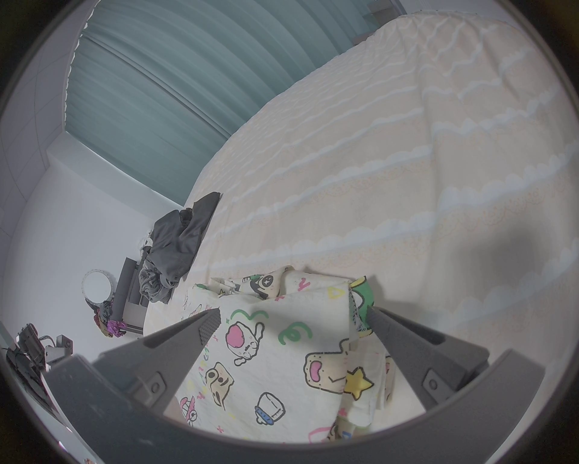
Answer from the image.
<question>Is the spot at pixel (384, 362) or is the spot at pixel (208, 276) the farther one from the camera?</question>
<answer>spot at pixel (208, 276)</answer>
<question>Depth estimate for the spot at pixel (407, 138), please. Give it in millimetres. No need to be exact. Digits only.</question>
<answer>133</answer>
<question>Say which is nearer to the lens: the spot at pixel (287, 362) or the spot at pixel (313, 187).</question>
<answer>spot at pixel (287, 362)</answer>
